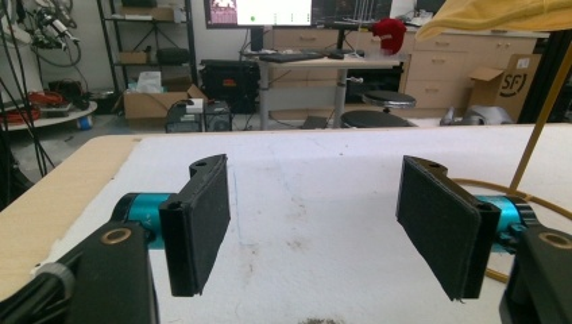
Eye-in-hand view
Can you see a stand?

Yes

